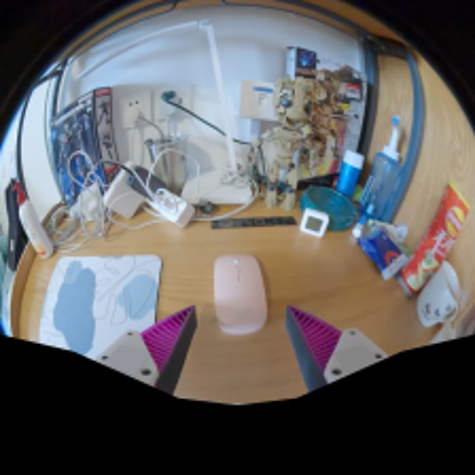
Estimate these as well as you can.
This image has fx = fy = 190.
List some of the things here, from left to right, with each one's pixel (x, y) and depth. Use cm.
- white power adapter: [88, 204]; 30.9 cm
- white power adapter: [119, 198]; 29.8 cm
- white power strip: [170, 206]; 30.2 cm
- white desk lamp: [210, 185]; 39.0 cm
- pink computer mouse: [238, 278]; 23.4 cm
- black ruler: [264, 221]; 34.3 cm
- white digital thermometer: [314, 223]; 30.7 cm
- teal glass bowl: [336, 204]; 37.6 cm
- blue cylindrical bottle: [353, 162]; 33.0 cm
- blue cylindrical bottle: [384, 174]; 27.9 cm

